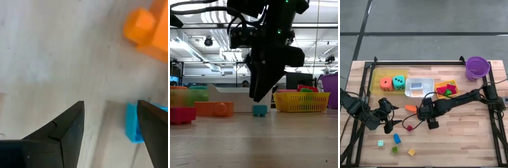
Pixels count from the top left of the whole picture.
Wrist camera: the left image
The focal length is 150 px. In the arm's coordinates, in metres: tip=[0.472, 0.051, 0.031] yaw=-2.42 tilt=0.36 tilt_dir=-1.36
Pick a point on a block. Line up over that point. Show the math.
Block: pixel (131, 122)
Spot straight below the gripper: (103, 101)
Error right in the image ≈ 0.023 m
Error up in the image ≈ -0.018 m
Image right, in the arm's axes = (cos(yaw), sin(yaw)) = (cos(-2.42), sin(-2.42)) = (-0.751, -0.661)
Image up, in the arm's axes = (-sin(yaw), cos(yaw)) = (0.661, -0.751)
Move = error right × image right + error up × image up = 0.023 × (-0.751, -0.661) + (-0.018) × (0.661, -0.751) = (-0.029, -0.002) m
New position = tip + move = (0.472, 0.051) + (-0.029, -0.002) = (0.443, 0.049) m
Length of the move = √((-0.029)² + (-0.002)²) = 0.029 m
Already lined up (within 0.02 m)? 0.029 ≥ 0.02, so no
